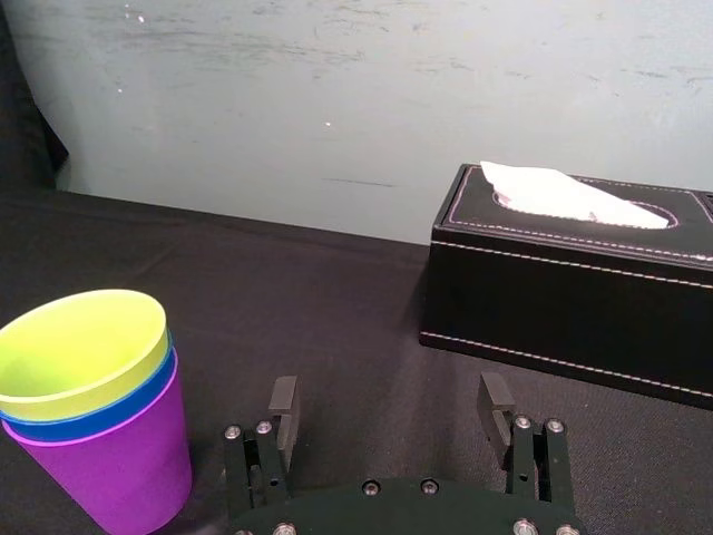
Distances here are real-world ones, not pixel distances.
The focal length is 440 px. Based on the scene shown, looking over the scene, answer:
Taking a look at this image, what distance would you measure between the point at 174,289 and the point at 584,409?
0.324 meters

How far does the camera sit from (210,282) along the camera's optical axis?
38.4 cm

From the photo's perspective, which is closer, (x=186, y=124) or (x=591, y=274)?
(x=591, y=274)

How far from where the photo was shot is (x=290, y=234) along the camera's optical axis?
45.9cm

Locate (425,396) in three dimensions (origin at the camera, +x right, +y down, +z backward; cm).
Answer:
(4.1, 7.7, -27.8)

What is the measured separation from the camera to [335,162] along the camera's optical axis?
0.711 meters

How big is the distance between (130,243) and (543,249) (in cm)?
39.0

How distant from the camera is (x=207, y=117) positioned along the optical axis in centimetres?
74.8

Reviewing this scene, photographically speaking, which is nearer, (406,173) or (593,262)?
(593,262)

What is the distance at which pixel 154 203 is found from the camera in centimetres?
89.2

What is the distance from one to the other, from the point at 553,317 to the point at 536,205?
0.240 ft

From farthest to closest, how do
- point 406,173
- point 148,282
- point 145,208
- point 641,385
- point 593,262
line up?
point 406,173, point 145,208, point 148,282, point 641,385, point 593,262

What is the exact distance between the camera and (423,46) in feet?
1.915

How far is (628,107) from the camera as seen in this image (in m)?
0.543

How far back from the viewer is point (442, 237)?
10.53 inches

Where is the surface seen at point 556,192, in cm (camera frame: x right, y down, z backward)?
(12.9, -5.5, -28.9)

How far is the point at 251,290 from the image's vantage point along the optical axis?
374 mm

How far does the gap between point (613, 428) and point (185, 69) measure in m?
0.765

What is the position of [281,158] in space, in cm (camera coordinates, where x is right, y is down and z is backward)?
(-13.5, -19.6, -74.0)

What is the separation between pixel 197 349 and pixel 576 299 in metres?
0.254

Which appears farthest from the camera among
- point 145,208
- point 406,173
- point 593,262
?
point 406,173

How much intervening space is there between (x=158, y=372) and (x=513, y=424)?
5.25 inches
